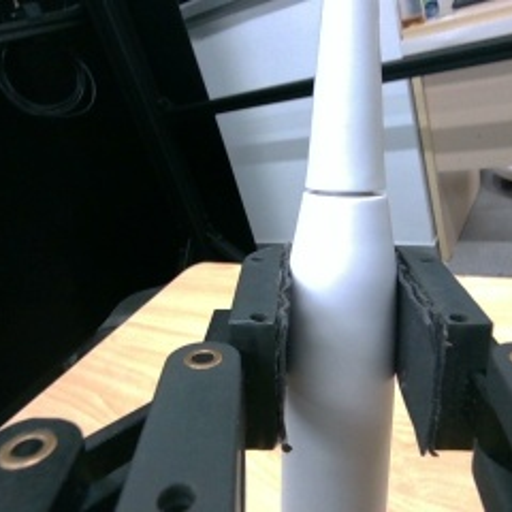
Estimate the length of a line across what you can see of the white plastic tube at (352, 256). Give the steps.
Real size ≈ 2.1 cm
Edge pixels: (291, 254), (393, 258)
Size in the image = sqrt((393 - 291)^2 + (258 - 254)^2) = 102 px
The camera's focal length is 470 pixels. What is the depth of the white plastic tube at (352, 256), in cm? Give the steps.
Distance = focal length * real size / size in the image = 470 * 2.1 / 102 = 9.7 cm
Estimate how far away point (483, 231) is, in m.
1.56
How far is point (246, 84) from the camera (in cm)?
123.6
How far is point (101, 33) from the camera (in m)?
1.13
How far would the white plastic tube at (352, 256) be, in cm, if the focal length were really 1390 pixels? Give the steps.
Distance = focal length * real size / size in the image = 1390 * 2.1 / 102 = 28.6 cm
